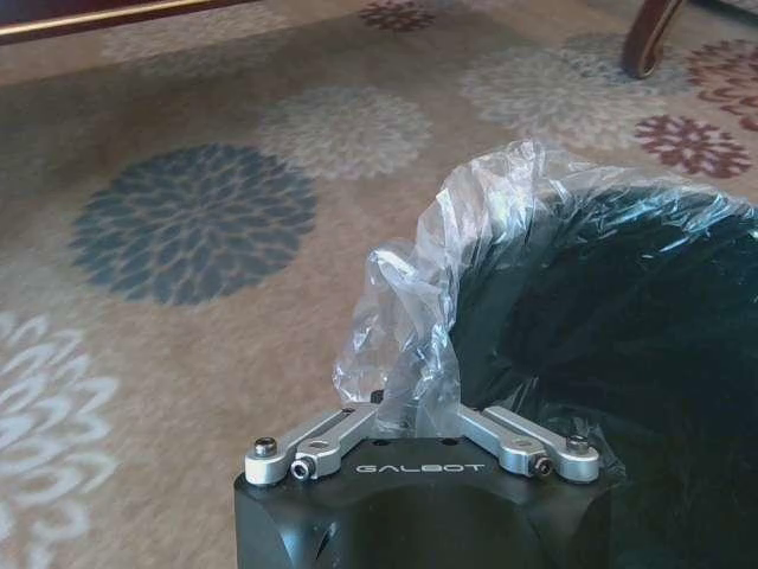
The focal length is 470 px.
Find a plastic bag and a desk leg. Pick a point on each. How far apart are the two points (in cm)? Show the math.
Plastic bag: pixel (474, 261), depth ≈ 18.0 cm
Desk leg: pixel (649, 36), depth ≈ 99.8 cm
Gap across the image ≈ 76.4 cm
Depth gap = 99.8 − 18.0 = 81.8 cm
Straight-line distance = √(gap across the image² + depth gap²) = √(76.4² + 81.8²) = 111.9 cm
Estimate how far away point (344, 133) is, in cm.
89.5
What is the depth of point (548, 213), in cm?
19.2
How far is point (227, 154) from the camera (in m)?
0.841
